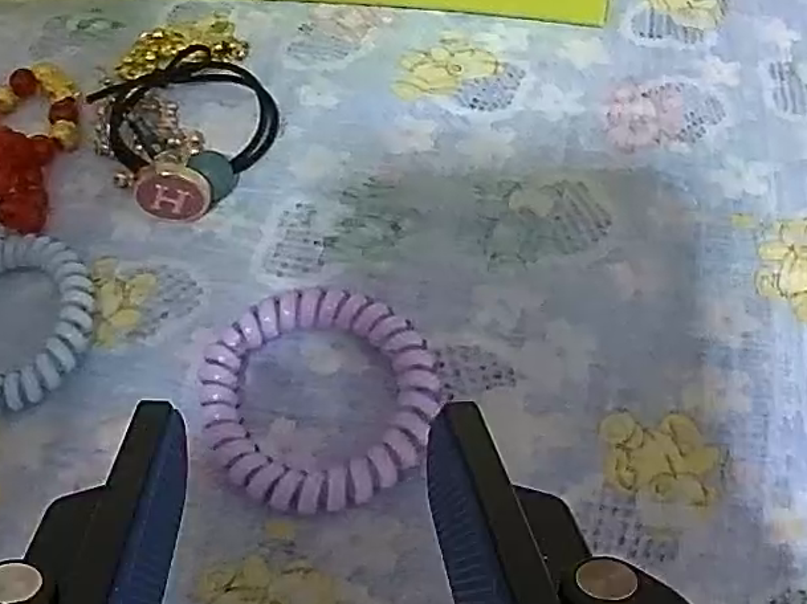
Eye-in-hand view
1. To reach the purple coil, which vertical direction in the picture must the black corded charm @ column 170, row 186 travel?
down
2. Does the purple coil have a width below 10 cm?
yes
